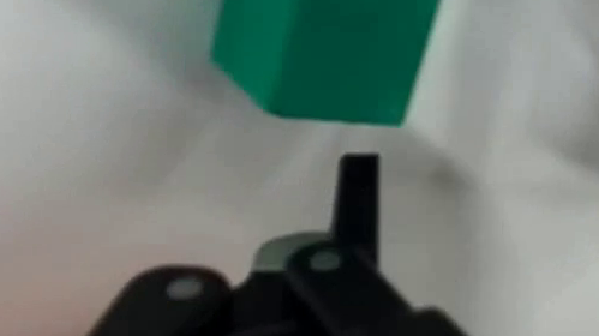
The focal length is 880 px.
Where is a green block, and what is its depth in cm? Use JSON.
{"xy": [347, 31], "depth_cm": 14.7}
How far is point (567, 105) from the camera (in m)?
0.23
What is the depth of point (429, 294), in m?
0.23
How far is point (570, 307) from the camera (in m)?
0.26
